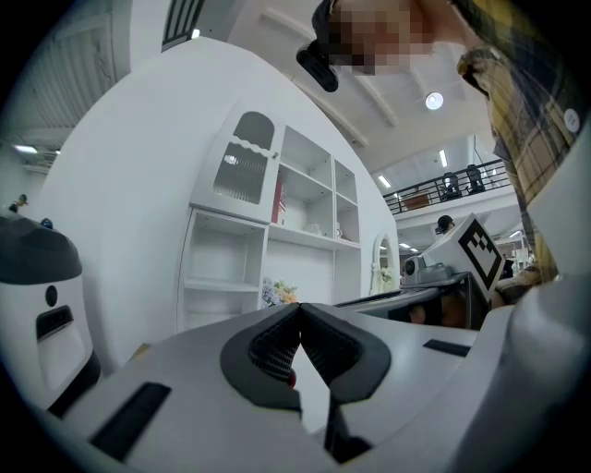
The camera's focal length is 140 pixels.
Question: Please compare the spot at (x=423, y=226) and the spot at (x=378, y=251) and say which is nearer to the camera.
Answer: The spot at (x=378, y=251)

Question: How far is the spot at (x=247, y=181) from where the picture was taken? (Unit: centimeters) No need to be exact.
Answer: About 51 centimeters

Question: Estimate how far the spot at (x=247, y=181) lies from the spot at (x=423, y=226) in the physical scene. (Unit: centimeters) No need to be exact.
Answer: About 463 centimeters

